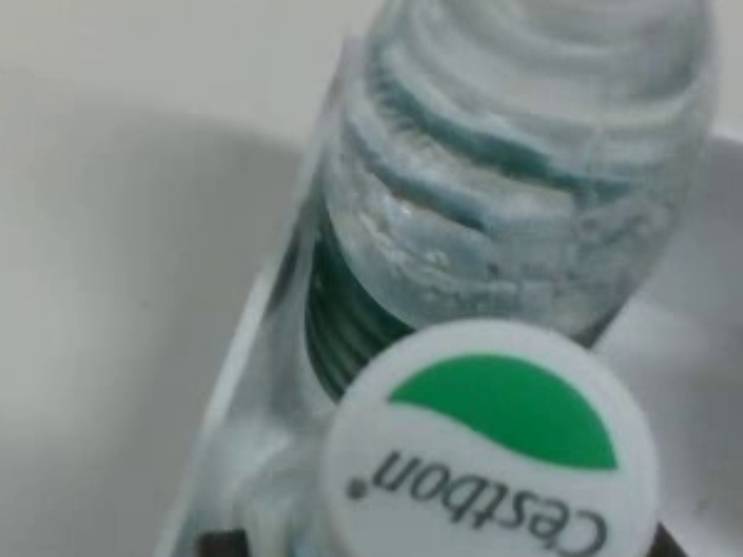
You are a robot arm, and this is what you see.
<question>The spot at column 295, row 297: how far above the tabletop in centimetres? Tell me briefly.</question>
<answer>Its height is 5.7 cm.</answer>
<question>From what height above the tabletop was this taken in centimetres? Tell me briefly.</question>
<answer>The camera is at 33.5 cm.</answer>
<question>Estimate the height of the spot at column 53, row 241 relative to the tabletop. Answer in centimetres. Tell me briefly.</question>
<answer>Its height is 0.0 cm.</answer>
